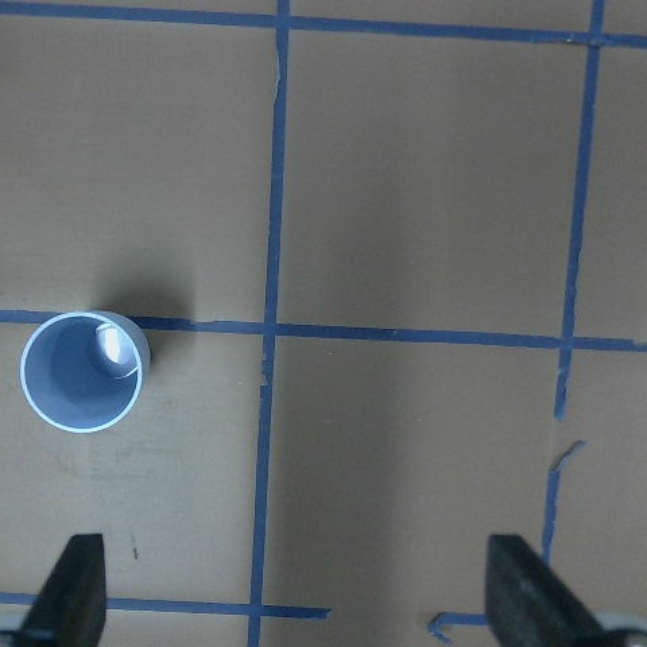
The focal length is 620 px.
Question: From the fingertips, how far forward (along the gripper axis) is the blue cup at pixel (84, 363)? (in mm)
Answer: 339 millimetres in the pointing direction.

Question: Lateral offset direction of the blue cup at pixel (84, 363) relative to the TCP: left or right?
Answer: Left.

